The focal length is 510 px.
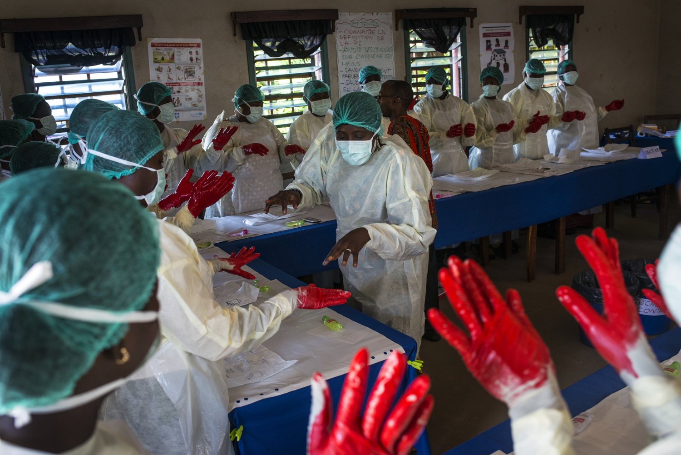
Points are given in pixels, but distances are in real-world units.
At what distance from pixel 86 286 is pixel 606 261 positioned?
2.44ft

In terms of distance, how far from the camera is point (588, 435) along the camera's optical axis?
1.30 meters

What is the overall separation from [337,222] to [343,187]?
31 centimetres

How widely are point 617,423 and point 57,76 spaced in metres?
5.24

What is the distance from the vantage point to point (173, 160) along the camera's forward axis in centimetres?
420

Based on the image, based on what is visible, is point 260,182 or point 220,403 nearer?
point 220,403

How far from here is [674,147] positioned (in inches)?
236

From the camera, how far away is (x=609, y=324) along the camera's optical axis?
75cm

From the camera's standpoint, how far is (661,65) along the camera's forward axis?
8727mm

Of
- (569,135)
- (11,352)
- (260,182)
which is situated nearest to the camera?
(11,352)

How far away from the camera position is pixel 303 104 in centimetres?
600

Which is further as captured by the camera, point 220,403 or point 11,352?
point 220,403

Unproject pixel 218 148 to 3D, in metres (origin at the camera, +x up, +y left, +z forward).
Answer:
(0.60, 0.93, 3.88)

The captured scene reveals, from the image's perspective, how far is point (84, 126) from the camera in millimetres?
2773

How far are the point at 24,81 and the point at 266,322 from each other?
4.40 meters

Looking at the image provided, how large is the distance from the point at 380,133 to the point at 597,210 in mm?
4376

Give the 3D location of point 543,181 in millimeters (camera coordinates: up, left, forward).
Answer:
(382, -1689, 4230)

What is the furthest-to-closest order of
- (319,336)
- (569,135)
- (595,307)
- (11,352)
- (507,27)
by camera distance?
1. (507,27)
2. (569,135)
3. (595,307)
4. (319,336)
5. (11,352)

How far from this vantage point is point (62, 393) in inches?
24.7

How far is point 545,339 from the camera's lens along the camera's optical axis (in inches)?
138

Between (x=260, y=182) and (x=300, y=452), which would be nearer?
(x=300, y=452)

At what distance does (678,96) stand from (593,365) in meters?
7.49

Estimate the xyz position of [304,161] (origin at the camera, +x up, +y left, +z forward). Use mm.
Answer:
(359, 196, 2752)
